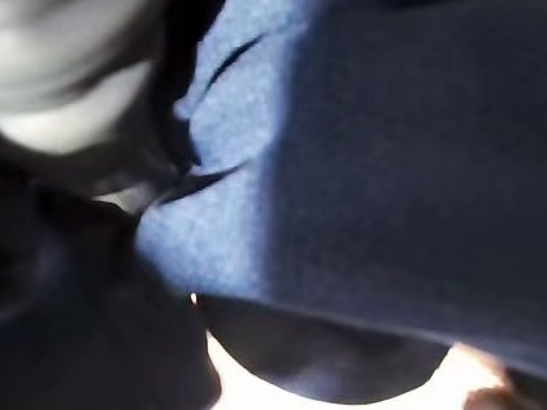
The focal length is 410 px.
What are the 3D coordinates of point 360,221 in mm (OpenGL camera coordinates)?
(8, -1, -39)

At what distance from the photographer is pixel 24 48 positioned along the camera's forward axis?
53mm

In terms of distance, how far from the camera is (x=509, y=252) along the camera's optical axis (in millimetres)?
36

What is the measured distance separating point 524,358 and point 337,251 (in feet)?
0.054

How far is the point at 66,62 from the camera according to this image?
5.7 cm

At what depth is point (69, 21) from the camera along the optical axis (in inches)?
2.11

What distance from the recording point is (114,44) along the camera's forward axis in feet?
0.195

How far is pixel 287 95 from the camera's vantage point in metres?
0.053

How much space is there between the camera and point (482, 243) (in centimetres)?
3.6

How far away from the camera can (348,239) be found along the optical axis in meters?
0.039

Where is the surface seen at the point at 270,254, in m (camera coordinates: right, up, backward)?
(0.000, -0.005, -0.043)

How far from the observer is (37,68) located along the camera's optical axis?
0.056m

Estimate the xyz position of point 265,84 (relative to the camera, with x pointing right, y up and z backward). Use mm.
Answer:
(-1, 17, -57)
